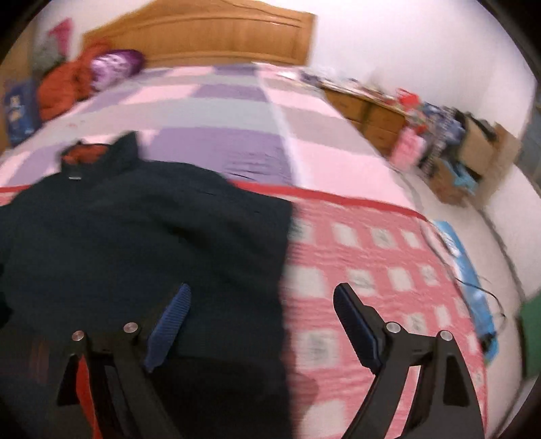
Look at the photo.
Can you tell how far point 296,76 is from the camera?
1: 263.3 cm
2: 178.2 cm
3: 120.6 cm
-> 3: 120.6 cm
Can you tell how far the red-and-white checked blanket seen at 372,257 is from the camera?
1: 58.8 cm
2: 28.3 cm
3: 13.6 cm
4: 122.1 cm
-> 2: 28.3 cm
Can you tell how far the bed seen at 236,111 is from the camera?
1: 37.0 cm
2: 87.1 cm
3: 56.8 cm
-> 3: 56.8 cm
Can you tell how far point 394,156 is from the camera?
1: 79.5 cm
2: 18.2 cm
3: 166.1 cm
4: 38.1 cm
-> 3: 166.1 cm
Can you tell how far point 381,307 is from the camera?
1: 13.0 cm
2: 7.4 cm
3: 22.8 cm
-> 3: 22.8 cm
